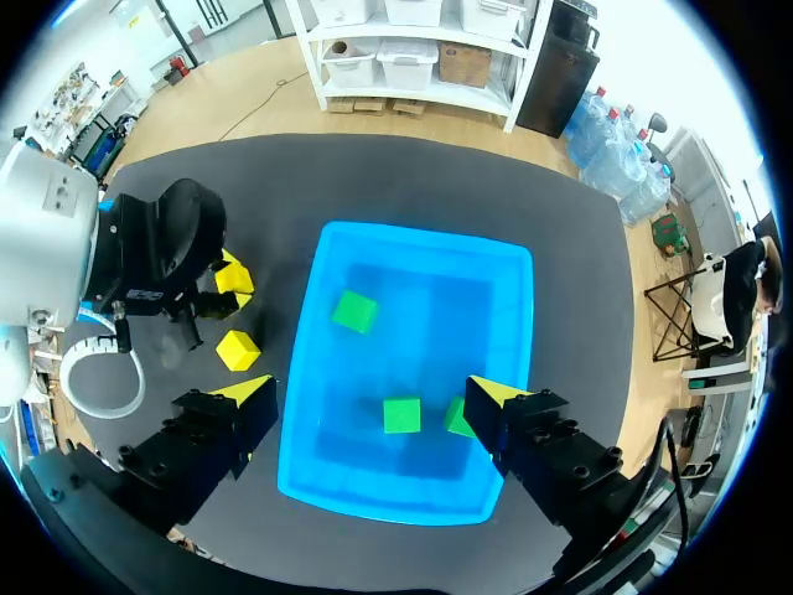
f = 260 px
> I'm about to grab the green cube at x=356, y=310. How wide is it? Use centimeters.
3.3 centimeters
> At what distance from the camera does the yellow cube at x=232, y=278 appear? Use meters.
0.245 meters
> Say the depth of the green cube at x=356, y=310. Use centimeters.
22.1 centimeters
